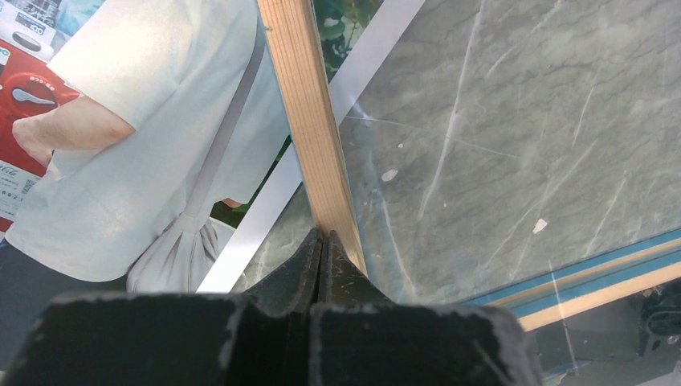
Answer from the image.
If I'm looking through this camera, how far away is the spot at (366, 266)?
About 0.191 m
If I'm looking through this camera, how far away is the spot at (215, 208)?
About 0.155 m
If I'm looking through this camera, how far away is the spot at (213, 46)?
About 0.128 m
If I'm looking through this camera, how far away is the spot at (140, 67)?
About 0.126 m
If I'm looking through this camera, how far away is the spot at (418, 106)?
About 0.160 m
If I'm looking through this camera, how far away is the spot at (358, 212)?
About 0.176 m
